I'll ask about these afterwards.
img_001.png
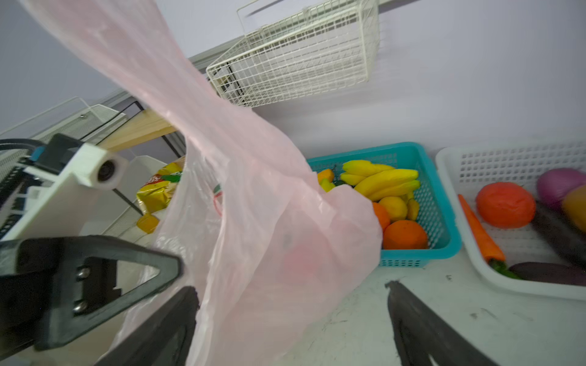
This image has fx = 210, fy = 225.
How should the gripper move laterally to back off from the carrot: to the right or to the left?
Left
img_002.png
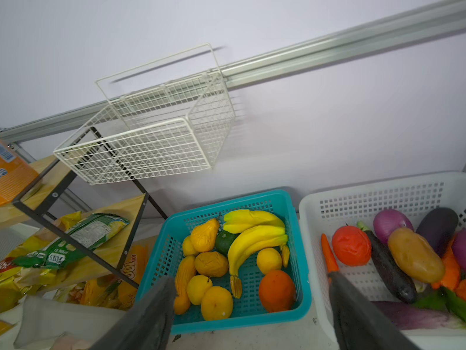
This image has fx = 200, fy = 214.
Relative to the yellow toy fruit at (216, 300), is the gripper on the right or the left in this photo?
Right
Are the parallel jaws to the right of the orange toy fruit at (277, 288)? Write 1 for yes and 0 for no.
0
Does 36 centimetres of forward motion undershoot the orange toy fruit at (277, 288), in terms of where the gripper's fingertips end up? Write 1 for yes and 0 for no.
0
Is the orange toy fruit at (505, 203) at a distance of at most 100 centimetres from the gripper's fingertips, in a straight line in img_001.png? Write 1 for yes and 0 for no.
1
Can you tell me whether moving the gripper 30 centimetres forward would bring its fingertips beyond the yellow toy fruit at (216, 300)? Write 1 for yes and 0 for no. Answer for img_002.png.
1
